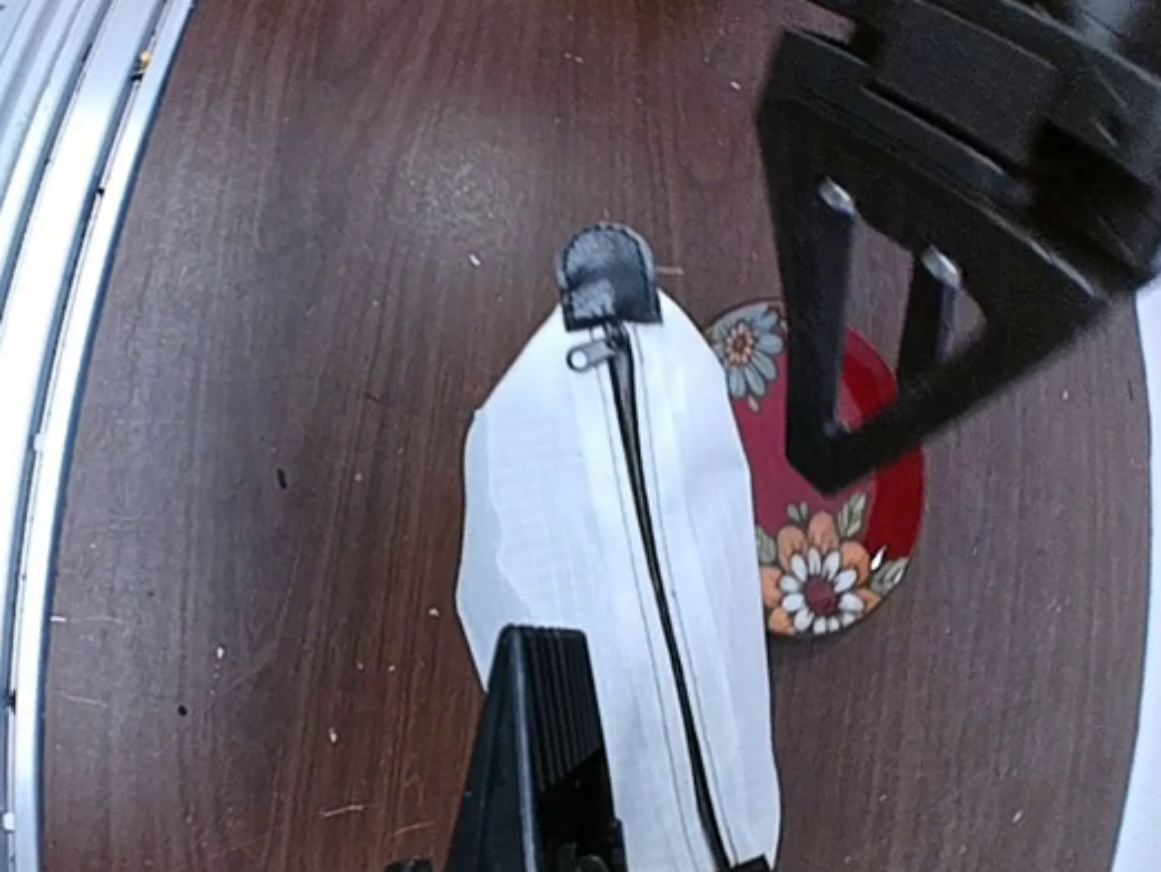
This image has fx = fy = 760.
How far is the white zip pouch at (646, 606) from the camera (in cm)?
25.4
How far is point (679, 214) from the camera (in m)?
0.344
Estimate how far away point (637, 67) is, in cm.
35.0
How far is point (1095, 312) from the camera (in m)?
0.075
